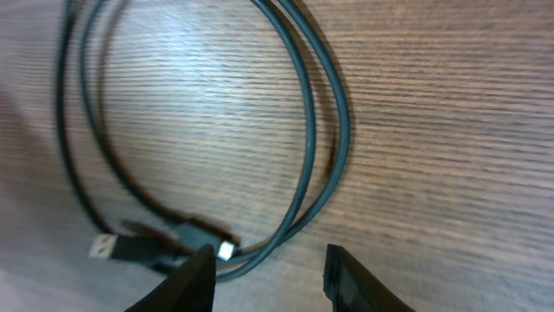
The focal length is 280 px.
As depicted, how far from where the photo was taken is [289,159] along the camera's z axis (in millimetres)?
122

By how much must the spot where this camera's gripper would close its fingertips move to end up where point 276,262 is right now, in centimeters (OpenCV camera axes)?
(0.1, 1.6, 4.0)

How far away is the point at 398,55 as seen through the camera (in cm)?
10.1

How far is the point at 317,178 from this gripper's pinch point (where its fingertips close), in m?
0.040

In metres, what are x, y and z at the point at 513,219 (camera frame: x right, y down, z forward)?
(0.085, 0.023, 0.099)

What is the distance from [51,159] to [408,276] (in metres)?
0.209

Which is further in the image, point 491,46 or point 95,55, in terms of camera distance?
point 95,55

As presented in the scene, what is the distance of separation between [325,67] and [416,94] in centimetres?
3.5

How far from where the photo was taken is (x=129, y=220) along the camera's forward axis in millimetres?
161

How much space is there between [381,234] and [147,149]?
4.74 inches

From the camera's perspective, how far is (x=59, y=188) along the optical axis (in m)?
0.177

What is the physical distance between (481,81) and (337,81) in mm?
48

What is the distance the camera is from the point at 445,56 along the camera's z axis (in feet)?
0.317

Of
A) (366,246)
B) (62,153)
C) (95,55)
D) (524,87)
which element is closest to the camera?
(524,87)

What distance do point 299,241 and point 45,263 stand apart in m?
0.192

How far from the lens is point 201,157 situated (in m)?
0.137

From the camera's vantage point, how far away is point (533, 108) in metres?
0.091

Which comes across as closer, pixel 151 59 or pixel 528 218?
pixel 528 218

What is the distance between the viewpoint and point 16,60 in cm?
16.7

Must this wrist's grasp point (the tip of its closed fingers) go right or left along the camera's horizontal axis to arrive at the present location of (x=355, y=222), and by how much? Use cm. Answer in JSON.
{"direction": "right", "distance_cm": 3.4}

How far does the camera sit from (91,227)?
0.174m

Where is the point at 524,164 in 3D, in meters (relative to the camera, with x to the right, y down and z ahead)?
(0.085, 0.003, 0.095)

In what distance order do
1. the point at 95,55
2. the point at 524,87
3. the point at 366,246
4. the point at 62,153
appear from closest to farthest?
the point at 524,87 → the point at 366,246 → the point at 95,55 → the point at 62,153

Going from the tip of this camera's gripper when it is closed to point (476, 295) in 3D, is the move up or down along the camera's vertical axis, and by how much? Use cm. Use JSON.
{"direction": "down", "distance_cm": 2.0}

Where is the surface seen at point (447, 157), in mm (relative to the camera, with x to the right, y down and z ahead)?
(63, 1, 102)

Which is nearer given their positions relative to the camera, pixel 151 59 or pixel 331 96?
pixel 331 96

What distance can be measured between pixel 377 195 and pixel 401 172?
0.042 ft
